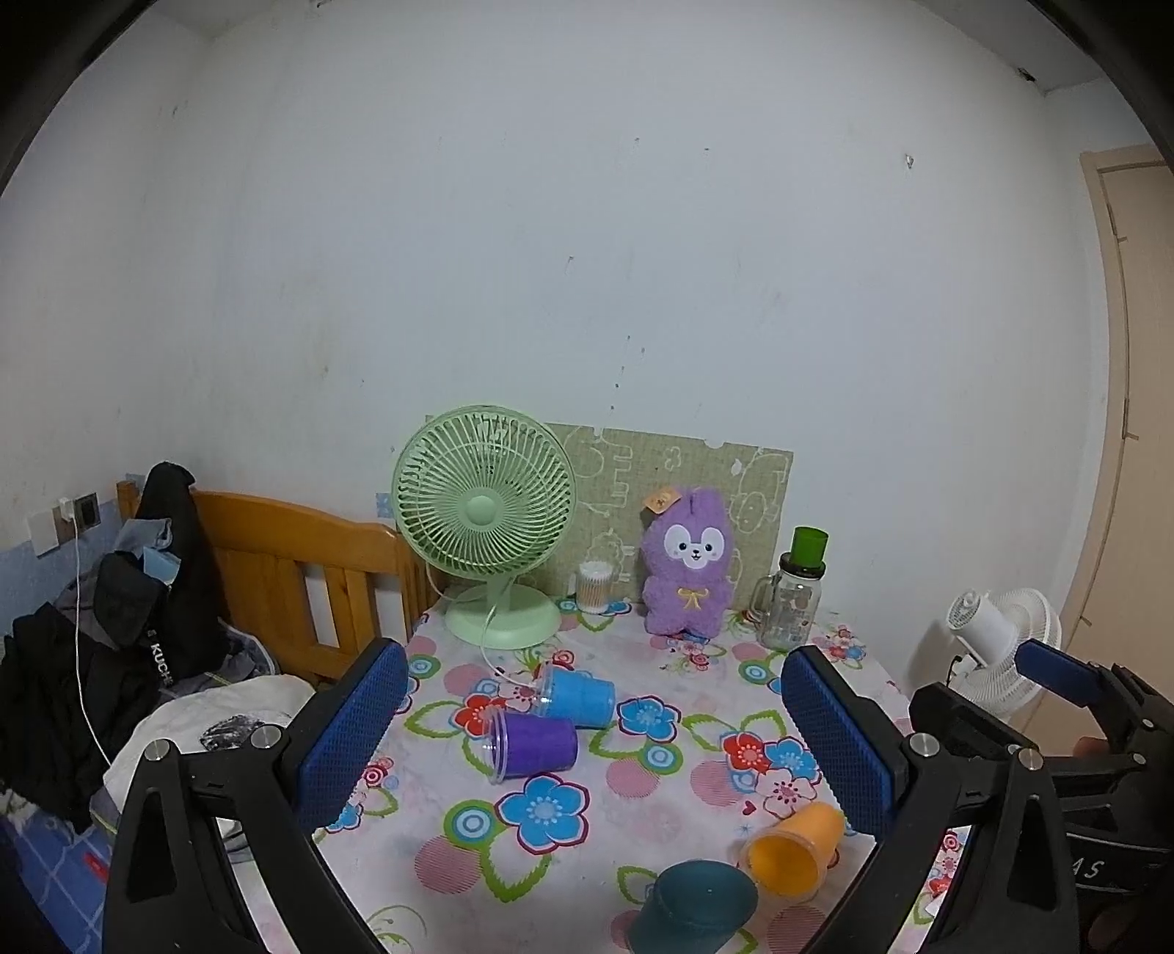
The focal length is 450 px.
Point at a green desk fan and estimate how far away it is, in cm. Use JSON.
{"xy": [483, 485], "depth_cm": 48.7}
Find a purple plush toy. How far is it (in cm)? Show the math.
Location: (687, 548)
Edge pixels: (687, 491), (687, 630)
Size in the image = 630 − 491 = 139 px
Physical size ≈ 21.2 cm
Depth = focal length × physical size / size in the image = 450 × 21.2 / 139 = 68.6 cm
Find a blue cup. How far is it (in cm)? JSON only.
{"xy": [577, 697], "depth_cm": 43.6}
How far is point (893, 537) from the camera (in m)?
0.730
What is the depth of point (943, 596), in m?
0.767
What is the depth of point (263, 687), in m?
0.550
